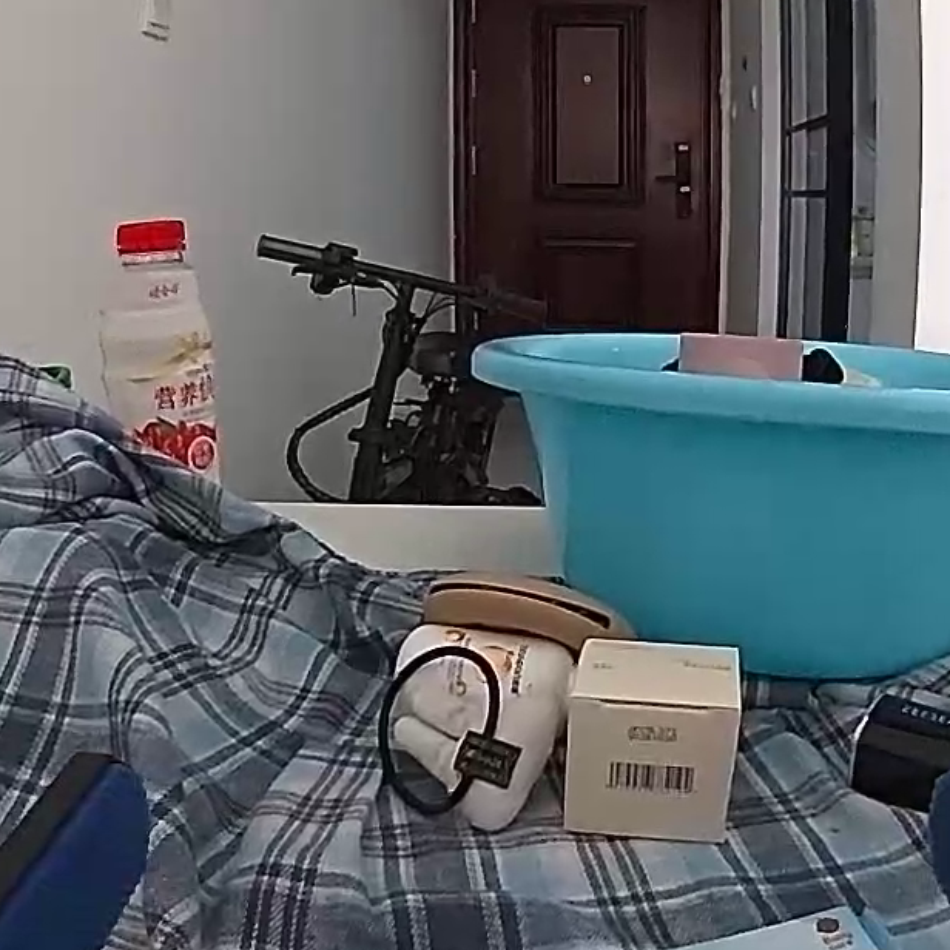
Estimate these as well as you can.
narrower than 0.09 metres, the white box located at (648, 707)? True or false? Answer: true
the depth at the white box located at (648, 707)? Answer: 10.5 inches
